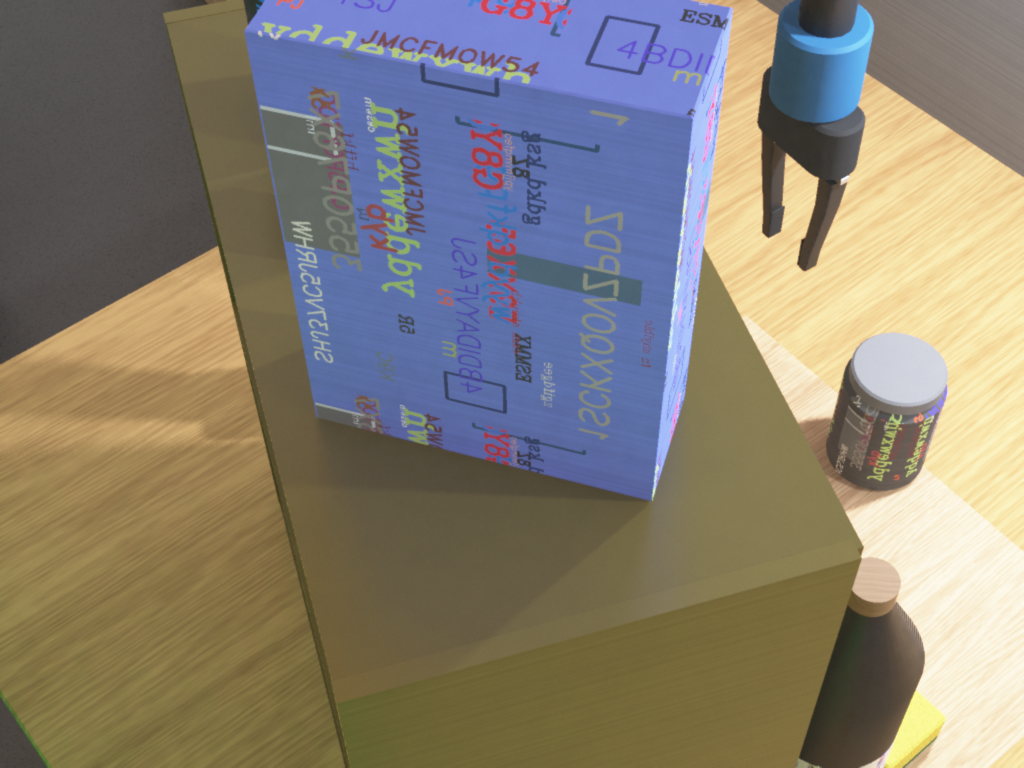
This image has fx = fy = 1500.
The estimated depth of the box at (497, 218) from the camera is 55 cm.
The estimated depth of the point at (754, 195) from the camera is 148 cm.
The estimated depth of the jar at (887, 411) from the camera is 118 cm.
The estimated depth of the point at (5, 261) from the camera is 234 cm.
The estimated depth of the point at (638, 394) from the camera is 60 cm.
The estimated depth of the point at (893, 130) from the camera is 154 cm.
Looking through the camera, the point at (641, 107) is about 49 cm away.
In this photo, of the point at (97, 411) and the point at (489, 535), the one closer to the camera is the point at (489, 535).
